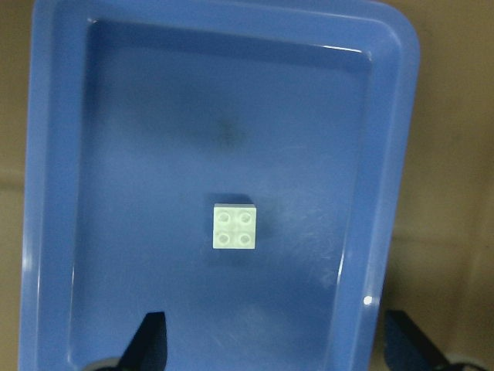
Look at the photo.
Operator: What's the lateral misalignment of the shallow blue plastic tray @ (174,107) relative to the jaws in cm? Leave out the unit. Use signs: + is right.
Robot: -7.7
Operator: Tell me the up/down offset of the shallow blue plastic tray @ (174,107) relative to the end effector's line of sight in the wrist image. [cm] Leave out the unit. Positive means down.
Robot: -10.9
Operator: depth from camera for the shallow blue plastic tray @ (174,107)
[cm] Leave out the unit.
Robot: 30.6
